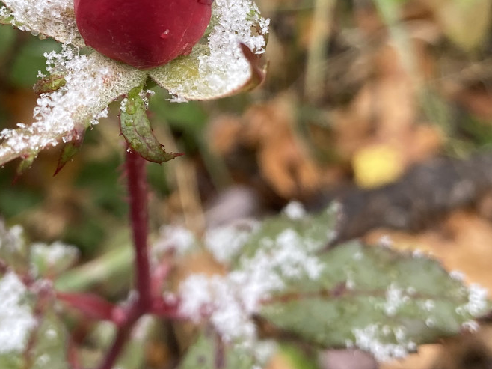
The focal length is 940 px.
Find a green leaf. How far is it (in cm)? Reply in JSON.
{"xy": [364, 296], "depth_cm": 16.1}
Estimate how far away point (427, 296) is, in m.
0.157
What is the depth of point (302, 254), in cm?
17.1
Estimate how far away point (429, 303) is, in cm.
15.6
